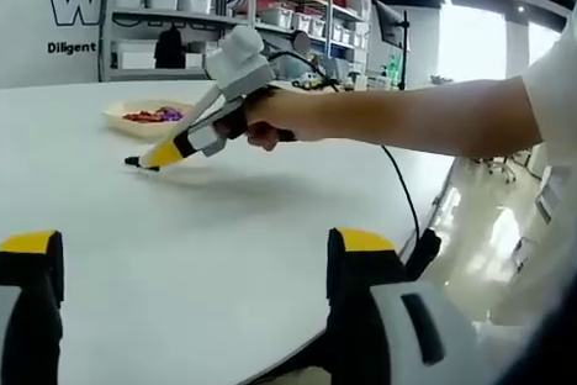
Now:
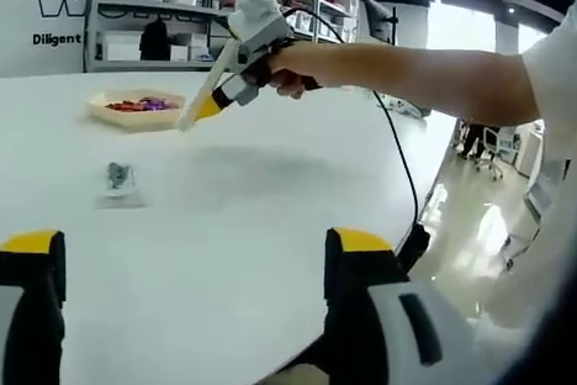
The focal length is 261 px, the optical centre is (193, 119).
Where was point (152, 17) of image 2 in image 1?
[166, 26]
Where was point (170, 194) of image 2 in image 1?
[186, 202]
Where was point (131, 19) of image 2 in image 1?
[145, 27]
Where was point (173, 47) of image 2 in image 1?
[187, 55]
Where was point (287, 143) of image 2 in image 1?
[298, 152]
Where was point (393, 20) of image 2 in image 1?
[405, 24]
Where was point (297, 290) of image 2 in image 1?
[301, 291]
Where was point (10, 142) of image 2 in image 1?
[31, 152]
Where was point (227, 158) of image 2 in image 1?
[240, 167]
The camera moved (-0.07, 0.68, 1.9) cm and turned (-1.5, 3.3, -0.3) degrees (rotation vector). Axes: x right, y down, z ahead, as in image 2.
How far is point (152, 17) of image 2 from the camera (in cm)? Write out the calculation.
Match in image 1: (166, 26)
Lens distortion: too large to triangulate
Estimated depth ≈ 276.3 cm
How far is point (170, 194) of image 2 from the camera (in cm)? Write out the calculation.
Match in image 1: (186, 202)
Lens distortion: small
With the camera's turn undone = (186, 202) rotated by (1.5, -3.3, 0.3) degrees = (171, 195)
Disparity in x = 171 - 170 = 1 px, too small to triangulate
Estimated depth ≈ 26.5 cm
